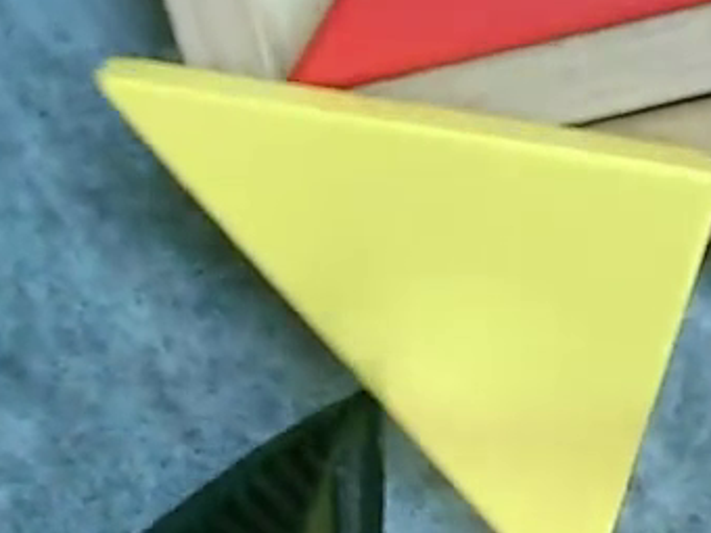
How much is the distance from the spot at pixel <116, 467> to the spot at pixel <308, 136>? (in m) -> Roughly 0.058 m.
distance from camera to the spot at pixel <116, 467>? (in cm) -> That's 13.2 cm.
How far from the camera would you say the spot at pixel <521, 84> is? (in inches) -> I'd say 4.2 in.
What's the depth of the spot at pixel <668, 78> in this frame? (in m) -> 0.105 m, roughly.
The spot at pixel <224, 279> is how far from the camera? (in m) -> Roughly 0.123 m from the viewpoint.
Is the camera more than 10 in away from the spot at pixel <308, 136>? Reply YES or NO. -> NO
